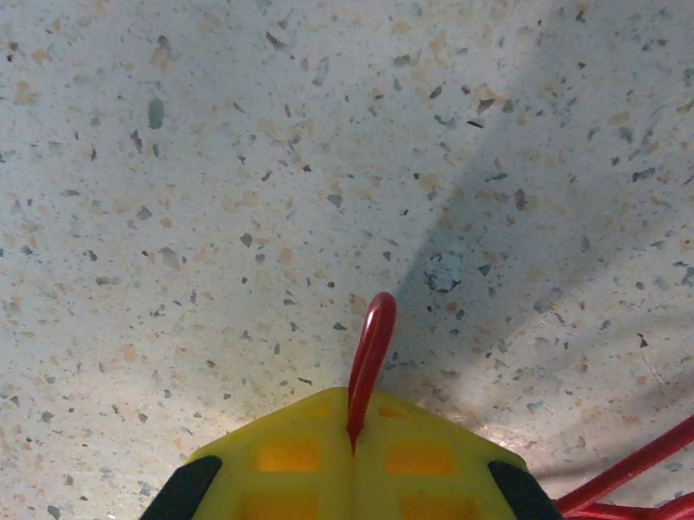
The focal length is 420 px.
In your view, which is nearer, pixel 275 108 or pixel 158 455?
pixel 275 108

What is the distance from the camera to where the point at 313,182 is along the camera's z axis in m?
0.082

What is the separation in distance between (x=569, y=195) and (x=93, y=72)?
0.306ft

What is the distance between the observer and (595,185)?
7.8cm

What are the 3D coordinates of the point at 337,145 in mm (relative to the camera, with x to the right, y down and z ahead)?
(-2, -22, 80)

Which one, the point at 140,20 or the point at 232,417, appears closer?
the point at 140,20

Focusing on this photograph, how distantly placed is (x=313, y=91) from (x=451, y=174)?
3.0 cm

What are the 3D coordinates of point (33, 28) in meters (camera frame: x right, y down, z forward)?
(-0.059, -0.043, 0.078)

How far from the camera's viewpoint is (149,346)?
9.4cm

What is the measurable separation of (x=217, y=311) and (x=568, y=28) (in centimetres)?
8.5

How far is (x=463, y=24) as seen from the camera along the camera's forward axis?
0.073 metres

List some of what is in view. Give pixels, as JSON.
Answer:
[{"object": "red cable", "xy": [371, 336]}]

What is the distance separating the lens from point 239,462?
0.063 meters

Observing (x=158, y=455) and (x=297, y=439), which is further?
(x=158, y=455)

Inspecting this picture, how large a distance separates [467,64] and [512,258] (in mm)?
37

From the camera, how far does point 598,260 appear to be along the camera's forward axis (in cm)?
8.2

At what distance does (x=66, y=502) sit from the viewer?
108 mm

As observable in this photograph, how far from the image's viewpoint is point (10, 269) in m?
0.092
